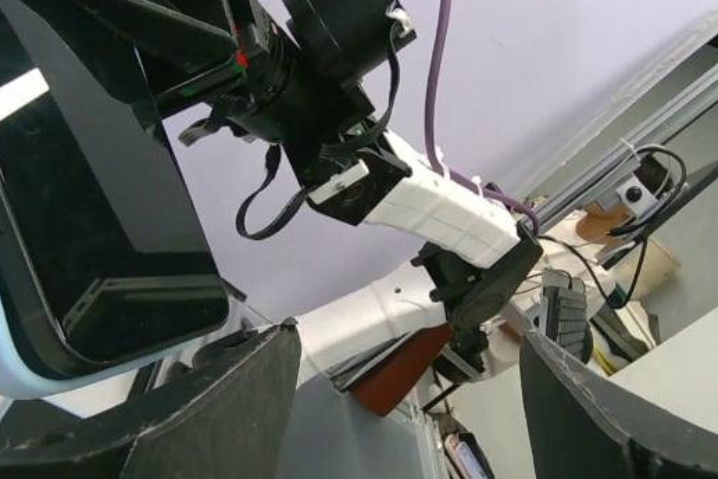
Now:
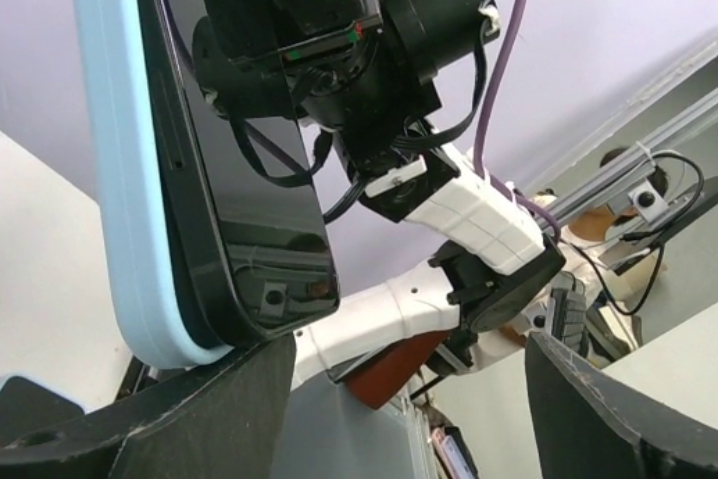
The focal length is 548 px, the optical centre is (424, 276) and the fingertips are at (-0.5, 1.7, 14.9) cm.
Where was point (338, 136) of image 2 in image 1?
[283, 148]
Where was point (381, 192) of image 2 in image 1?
[327, 198]
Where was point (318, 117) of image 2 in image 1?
[259, 133]
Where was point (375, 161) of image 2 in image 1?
[315, 170]
